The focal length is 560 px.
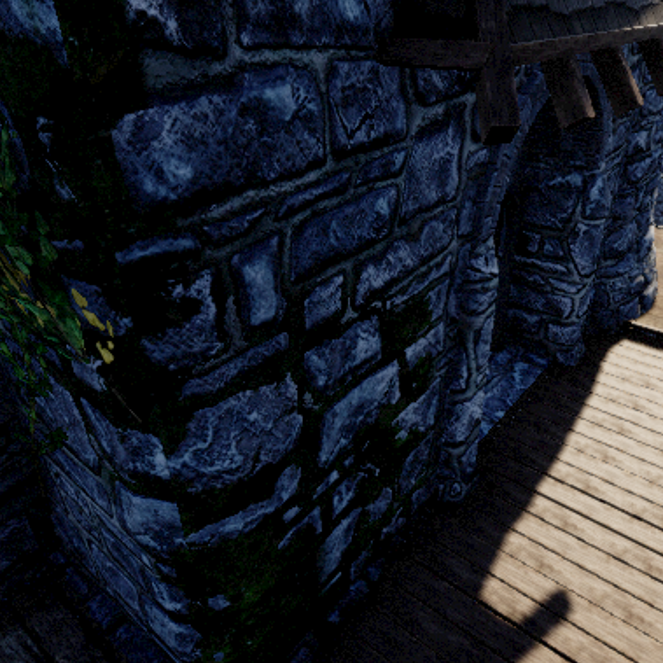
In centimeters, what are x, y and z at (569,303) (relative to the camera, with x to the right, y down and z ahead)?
(345, -41, 788)

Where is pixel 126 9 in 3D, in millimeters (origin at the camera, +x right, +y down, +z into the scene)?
(-773, -1228, 2159)

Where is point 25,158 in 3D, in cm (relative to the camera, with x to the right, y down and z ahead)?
(-131, -75, 249)

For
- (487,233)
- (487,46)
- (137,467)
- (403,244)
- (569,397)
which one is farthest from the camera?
(569,397)

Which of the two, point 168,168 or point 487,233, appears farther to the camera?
point 487,233

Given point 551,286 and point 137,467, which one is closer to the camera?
point 137,467

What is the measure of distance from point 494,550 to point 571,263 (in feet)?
13.4

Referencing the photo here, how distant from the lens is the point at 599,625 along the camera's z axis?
16.2ft

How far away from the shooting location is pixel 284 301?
333 cm

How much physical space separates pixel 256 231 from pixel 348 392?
1655 millimetres

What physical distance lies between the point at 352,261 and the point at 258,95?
131 centimetres

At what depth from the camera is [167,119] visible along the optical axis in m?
2.40

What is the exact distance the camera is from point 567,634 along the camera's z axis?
488 cm

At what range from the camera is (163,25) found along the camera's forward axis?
226 cm

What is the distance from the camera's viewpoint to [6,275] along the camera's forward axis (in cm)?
312

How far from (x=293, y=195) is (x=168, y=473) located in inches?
67.5

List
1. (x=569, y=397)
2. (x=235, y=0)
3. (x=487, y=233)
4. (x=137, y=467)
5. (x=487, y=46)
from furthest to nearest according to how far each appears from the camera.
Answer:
(x=569, y=397) → (x=487, y=233) → (x=137, y=467) → (x=487, y=46) → (x=235, y=0)

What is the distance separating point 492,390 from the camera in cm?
779

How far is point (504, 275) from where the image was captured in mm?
7940

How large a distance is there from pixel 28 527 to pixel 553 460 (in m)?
5.70

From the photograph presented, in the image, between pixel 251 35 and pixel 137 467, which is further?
pixel 137 467

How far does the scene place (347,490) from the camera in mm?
4677

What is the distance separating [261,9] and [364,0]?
76 cm
